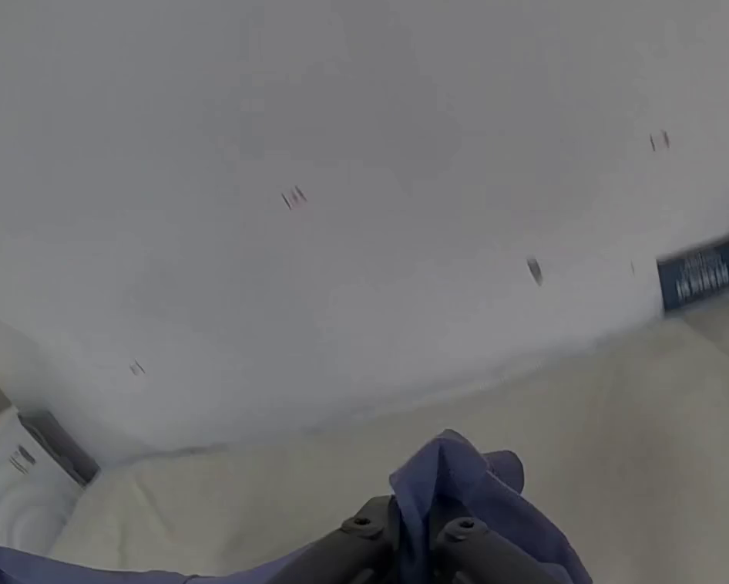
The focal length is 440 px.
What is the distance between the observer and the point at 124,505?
3.183 feet

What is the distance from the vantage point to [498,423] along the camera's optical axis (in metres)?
0.68

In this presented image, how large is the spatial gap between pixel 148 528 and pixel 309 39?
103.7 cm

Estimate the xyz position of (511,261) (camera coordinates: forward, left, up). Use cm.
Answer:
(72.4, -25.1, 5.3)

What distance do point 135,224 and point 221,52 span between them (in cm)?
39.8

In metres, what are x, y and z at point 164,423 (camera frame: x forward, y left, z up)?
(1.134, 0.574, -0.364)

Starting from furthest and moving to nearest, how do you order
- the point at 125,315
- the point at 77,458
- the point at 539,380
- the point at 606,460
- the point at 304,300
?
the point at 77,458, the point at 125,315, the point at 304,300, the point at 539,380, the point at 606,460

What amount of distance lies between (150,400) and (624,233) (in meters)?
1.19

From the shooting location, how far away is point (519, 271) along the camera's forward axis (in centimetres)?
72.9

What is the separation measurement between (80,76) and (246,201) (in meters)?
0.46

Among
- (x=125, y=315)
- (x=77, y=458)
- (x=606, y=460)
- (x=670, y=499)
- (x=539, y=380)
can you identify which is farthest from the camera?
(x=77, y=458)

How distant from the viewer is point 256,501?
78.3 cm

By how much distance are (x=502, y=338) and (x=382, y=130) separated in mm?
435

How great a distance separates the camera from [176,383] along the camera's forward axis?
103.6 centimetres

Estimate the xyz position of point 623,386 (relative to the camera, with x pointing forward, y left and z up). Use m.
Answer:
(0.605, -0.410, -0.150)

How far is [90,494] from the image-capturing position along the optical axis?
3.592ft

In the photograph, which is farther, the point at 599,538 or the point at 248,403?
the point at 248,403

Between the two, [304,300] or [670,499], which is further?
[304,300]

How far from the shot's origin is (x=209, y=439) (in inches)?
43.99

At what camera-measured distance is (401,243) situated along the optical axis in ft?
2.46

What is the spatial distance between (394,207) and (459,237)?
0.12 meters

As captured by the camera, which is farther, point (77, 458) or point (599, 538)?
point (77, 458)

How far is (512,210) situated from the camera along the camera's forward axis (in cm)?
68.2
